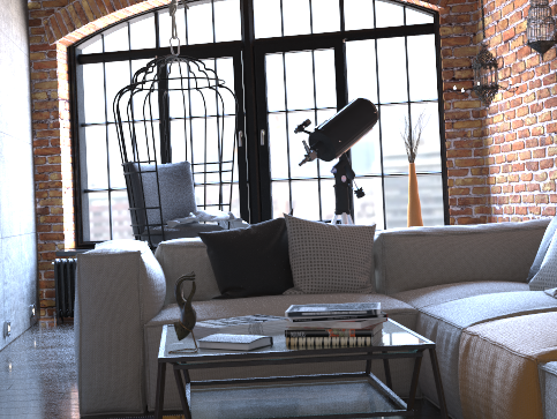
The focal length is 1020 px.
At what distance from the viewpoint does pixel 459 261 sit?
487 cm

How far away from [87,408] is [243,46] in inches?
165

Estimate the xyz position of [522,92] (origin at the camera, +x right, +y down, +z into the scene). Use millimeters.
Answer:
(1466, -702, 6209)

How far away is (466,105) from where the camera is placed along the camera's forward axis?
23.3ft

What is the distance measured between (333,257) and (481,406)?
1.49m

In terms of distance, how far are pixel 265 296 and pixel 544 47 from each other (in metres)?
2.18

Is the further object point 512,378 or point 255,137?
point 255,137

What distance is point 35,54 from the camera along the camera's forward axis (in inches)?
307

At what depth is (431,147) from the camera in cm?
4471

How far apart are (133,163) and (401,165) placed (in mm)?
39612

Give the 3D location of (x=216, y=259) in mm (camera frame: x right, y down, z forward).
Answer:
(-284, 225, 4650)

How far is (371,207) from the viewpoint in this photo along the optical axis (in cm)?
4519

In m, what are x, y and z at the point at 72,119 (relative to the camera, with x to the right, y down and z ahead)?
(-1.62, -0.71, 7.95)

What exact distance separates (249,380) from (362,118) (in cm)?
330

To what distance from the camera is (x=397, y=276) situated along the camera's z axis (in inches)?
192

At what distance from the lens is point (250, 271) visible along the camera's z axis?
461 centimetres

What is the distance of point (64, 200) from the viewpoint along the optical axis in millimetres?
7780

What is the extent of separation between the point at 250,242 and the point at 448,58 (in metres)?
3.05

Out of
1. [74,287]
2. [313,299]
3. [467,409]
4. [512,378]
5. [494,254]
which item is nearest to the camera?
[512,378]

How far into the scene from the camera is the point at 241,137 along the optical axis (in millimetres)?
7722

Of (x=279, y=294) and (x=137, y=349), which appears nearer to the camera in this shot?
(x=137, y=349)

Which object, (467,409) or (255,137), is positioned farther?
(255,137)

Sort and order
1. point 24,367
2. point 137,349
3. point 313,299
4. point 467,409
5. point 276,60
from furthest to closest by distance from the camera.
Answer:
point 276,60, point 24,367, point 313,299, point 137,349, point 467,409
